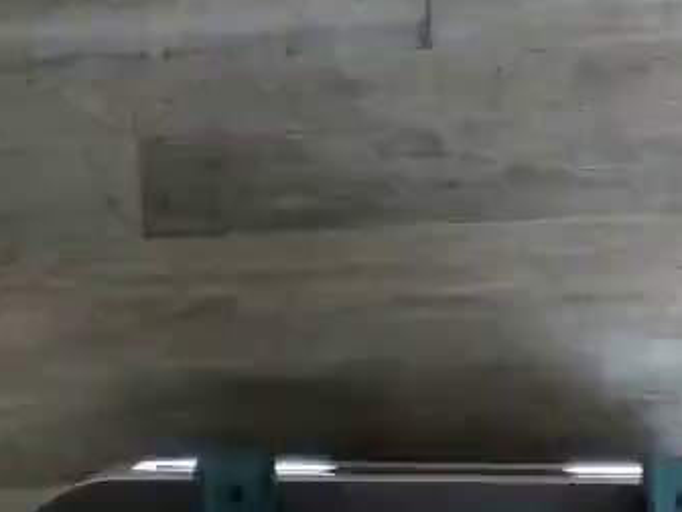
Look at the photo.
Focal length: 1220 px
3D dist the surface at (x=583, y=305) to the surface at (x=423, y=224) - 0.144 metres
3D dist the surface at (x=439, y=283) to the surface at (x=76, y=261) - 0.296 metres
3D dist the surface at (x=449, y=33) to the surface at (x=530, y=427) - 0.324 metres
